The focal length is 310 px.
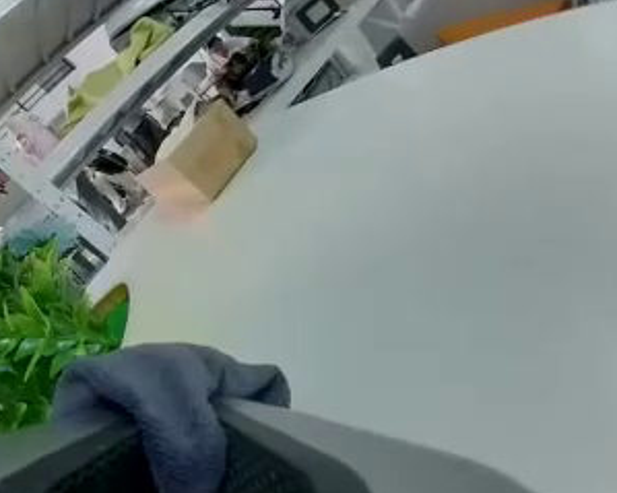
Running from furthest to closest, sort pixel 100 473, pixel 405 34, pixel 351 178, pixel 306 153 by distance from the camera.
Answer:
pixel 405 34
pixel 306 153
pixel 351 178
pixel 100 473

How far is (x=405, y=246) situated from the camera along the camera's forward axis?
17.7cm

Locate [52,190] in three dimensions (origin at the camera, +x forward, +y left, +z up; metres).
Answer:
(0.570, 0.600, 0.141)

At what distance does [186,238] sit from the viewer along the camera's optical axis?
364mm

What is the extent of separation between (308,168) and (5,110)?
53.71 inches

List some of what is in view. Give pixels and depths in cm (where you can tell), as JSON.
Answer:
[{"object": "cloth", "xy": [180, 409]}, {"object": "shelves", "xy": [118, 104], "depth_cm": 67.2}]

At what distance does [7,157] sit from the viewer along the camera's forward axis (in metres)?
0.484

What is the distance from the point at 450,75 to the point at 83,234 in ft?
2.582

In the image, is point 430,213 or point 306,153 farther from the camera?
point 306,153

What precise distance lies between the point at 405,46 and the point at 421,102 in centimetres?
70.2

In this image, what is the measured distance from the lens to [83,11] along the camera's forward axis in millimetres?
857

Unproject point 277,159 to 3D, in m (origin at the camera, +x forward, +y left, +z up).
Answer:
(0.351, 0.032, 0.098)

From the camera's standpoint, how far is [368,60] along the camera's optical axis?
2065 millimetres

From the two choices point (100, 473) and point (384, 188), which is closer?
point (100, 473)

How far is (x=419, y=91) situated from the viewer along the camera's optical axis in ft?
0.866

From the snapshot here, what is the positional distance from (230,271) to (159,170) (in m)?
0.219

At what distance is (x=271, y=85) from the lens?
3.532ft

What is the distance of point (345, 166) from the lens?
0.264 meters
